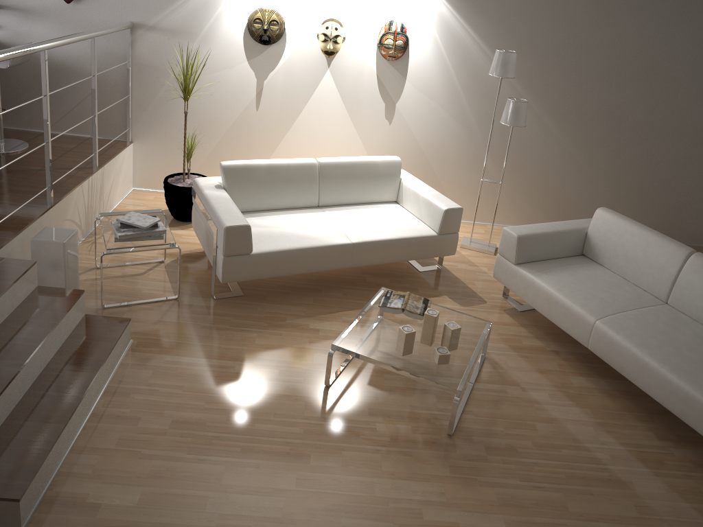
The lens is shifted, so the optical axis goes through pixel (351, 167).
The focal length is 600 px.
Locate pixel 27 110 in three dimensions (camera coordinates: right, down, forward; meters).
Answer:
(-2.85, -0.50, 5.29)

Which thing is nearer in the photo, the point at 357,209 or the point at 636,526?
the point at 636,526

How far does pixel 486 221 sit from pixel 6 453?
426cm

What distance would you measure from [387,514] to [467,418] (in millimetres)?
772

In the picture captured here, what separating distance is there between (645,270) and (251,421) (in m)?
2.59

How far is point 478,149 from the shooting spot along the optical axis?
5447mm

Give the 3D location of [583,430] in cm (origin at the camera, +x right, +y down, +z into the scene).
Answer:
(120, 136, 310)

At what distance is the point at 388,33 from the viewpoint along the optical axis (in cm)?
507

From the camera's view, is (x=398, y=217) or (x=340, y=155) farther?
(x=340, y=155)

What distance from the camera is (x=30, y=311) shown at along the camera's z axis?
303 cm

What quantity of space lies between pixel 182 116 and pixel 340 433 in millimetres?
3317

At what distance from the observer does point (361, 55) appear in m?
5.18

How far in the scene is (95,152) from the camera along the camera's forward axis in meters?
4.60

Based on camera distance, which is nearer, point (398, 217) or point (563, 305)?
point (563, 305)

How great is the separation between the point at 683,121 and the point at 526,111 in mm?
1755

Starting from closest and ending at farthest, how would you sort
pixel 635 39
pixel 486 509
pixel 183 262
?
pixel 486 509 → pixel 183 262 → pixel 635 39

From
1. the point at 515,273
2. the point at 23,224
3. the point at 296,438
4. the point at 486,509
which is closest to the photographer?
the point at 486,509

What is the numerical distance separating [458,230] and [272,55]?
218 centimetres

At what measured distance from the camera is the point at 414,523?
2447 millimetres

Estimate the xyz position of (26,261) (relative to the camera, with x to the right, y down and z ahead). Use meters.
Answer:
(-1.72, 0.50, 3.19)

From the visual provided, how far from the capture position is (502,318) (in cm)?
407

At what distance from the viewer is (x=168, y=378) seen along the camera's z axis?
123 inches

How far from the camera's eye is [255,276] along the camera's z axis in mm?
3793
